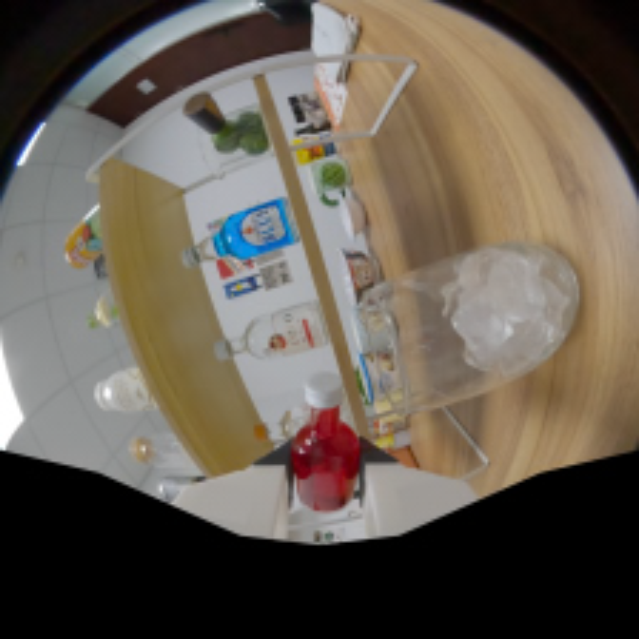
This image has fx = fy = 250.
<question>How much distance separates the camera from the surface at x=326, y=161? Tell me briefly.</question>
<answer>Roughly 0.525 meters.</answer>
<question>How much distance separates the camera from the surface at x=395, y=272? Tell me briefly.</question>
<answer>Roughly 0.475 meters.</answer>
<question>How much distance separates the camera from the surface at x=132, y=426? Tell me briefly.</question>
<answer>Roughly 1.418 meters.</answer>
